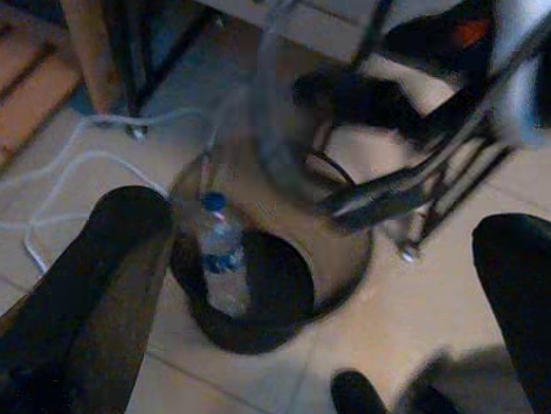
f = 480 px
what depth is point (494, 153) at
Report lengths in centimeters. 62.0 centimeters
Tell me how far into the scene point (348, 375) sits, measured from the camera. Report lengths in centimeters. 73.5 centimeters
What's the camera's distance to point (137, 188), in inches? 3.8 inches
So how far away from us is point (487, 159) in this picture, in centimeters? 65.3 centimeters
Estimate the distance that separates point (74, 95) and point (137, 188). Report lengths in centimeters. 88.3 centimeters
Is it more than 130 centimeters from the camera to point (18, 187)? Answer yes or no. No
